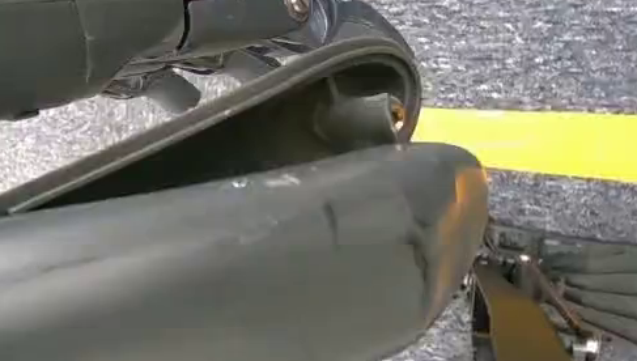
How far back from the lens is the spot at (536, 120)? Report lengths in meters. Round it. Roughly 0.58 meters.
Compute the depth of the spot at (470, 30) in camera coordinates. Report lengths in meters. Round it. Roughly 0.60 meters.
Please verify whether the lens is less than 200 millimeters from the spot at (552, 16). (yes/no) No.
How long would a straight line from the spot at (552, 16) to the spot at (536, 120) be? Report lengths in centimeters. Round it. Roughly 10 centimeters.
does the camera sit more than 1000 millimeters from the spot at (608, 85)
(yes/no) No.
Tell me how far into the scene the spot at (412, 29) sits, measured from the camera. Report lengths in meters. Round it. Roughly 0.63 meters.
